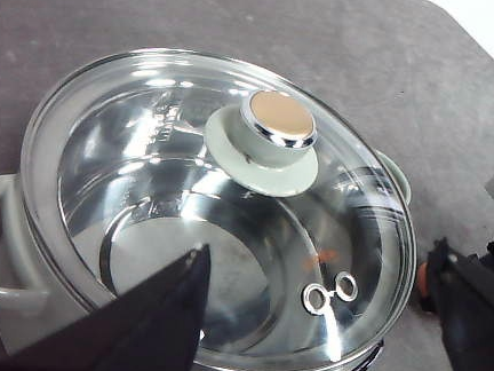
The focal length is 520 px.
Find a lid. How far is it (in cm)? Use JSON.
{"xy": [160, 154], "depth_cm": 37.5}
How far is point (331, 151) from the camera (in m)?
0.400
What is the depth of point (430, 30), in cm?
102.3
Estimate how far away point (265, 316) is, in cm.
39.1
